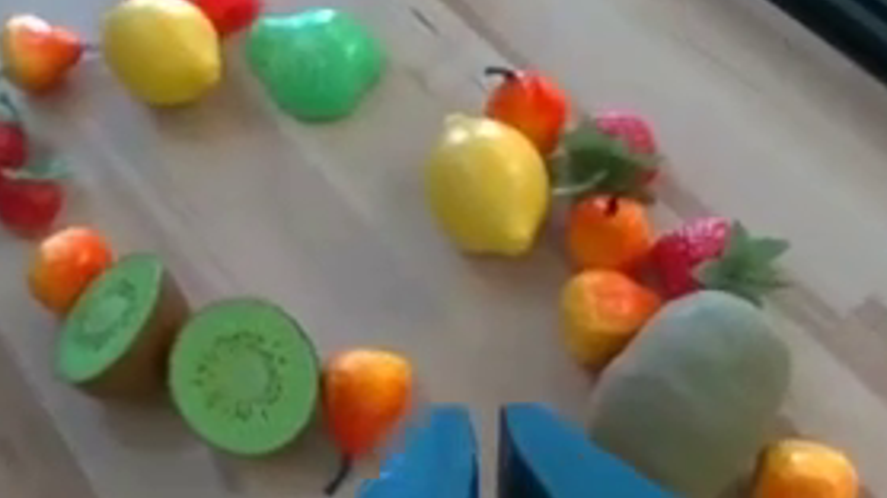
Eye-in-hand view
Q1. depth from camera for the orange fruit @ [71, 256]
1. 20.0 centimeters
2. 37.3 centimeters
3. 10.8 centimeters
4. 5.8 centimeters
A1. 2

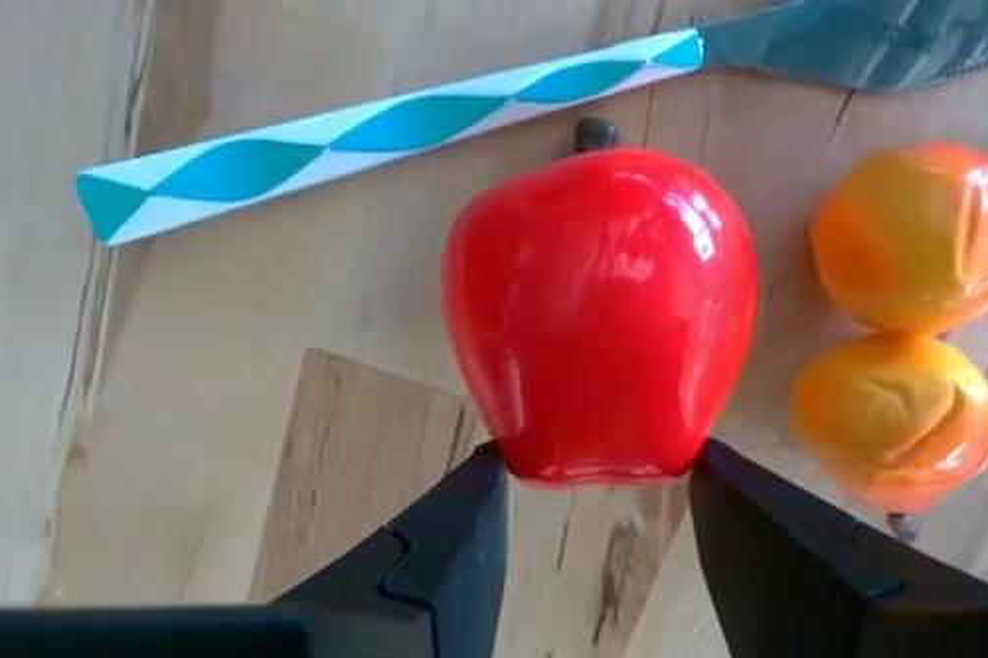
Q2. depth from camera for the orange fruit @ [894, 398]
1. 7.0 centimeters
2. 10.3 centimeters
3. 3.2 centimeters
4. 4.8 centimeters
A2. 2

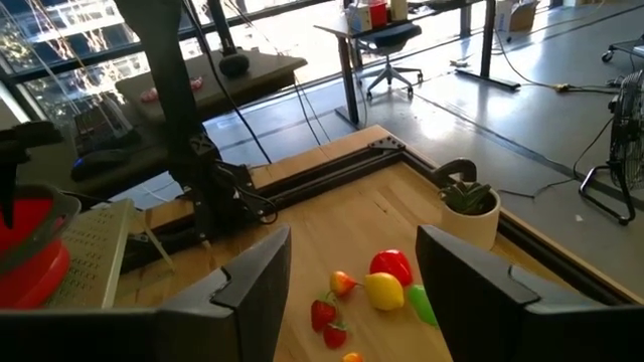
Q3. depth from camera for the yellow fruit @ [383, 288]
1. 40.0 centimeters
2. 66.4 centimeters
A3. 1

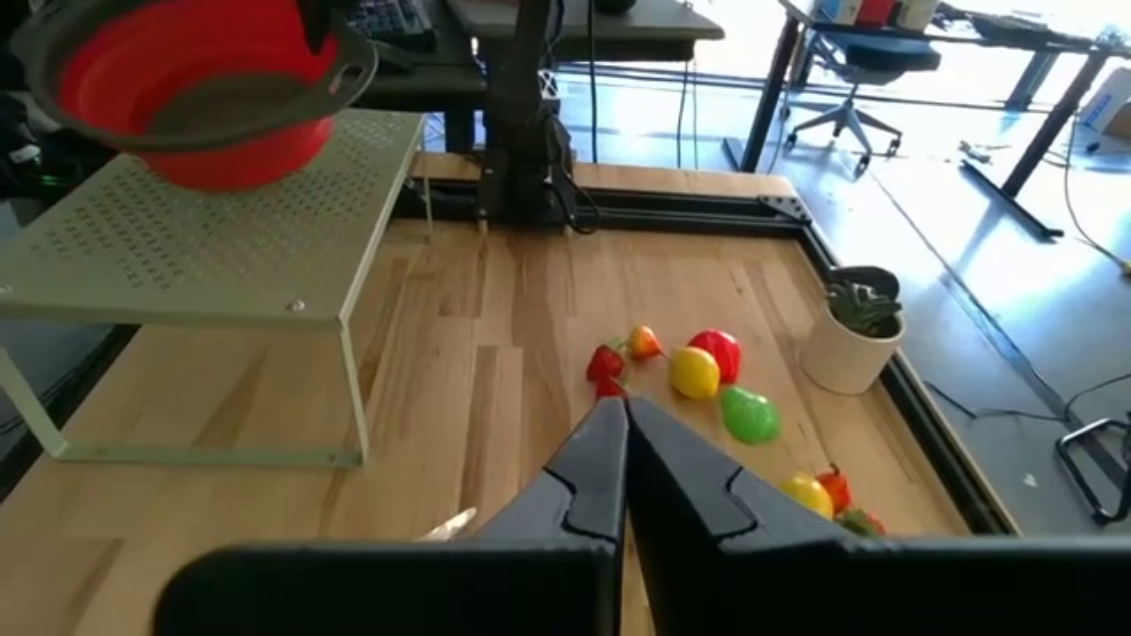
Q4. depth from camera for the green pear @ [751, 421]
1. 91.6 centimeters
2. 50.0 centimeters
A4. 2

